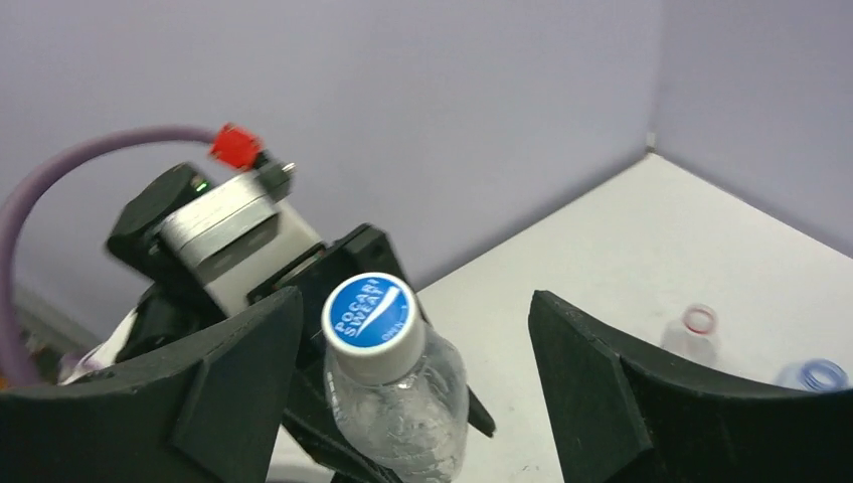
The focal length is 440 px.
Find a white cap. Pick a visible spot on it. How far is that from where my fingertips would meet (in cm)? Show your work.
Where the fingertips would meet: pixel (414, 294), depth ≈ 14.9 cm
White cap: pixel (374, 329), depth ≈ 12.7 cm
Forward = object depth - fingertip depth = 12.7 - 14.9 = -2.2 cm
Right of the fingertips ≈ -1.1 cm
Down from the fingertips ≈ 0.8 cm
Total distance = √(forward² + right² + down²) = √((-2.2)² + (-1.1)² + 0.8²) = 2.6 cm
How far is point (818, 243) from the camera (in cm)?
68.9
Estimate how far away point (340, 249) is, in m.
0.228
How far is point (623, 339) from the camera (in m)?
0.098
